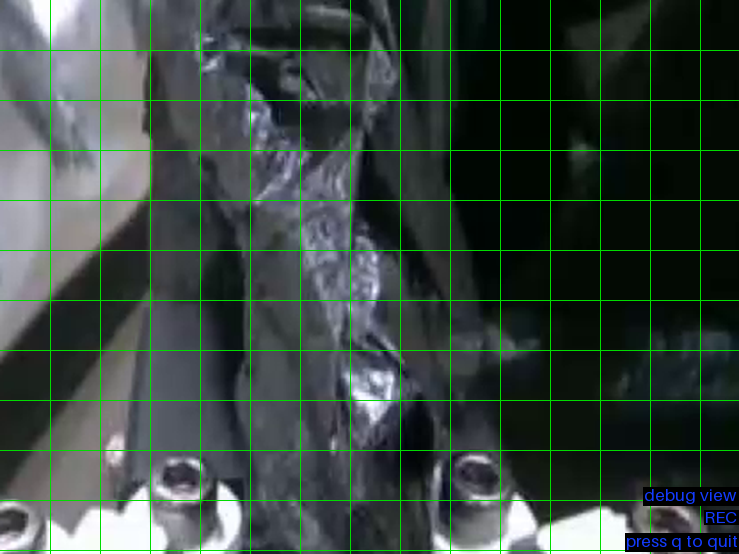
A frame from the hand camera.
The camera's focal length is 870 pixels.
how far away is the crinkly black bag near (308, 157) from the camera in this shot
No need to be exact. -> 12 cm
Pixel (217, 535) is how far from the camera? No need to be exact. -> 11 cm
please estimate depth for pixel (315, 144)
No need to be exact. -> 12 cm
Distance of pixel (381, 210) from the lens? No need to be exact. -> 12 cm
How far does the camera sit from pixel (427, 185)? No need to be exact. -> 13 cm
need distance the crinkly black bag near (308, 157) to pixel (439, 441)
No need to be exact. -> 3 cm
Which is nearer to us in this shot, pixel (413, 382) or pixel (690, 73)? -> pixel (413, 382)
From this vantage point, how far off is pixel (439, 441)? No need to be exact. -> 11 cm
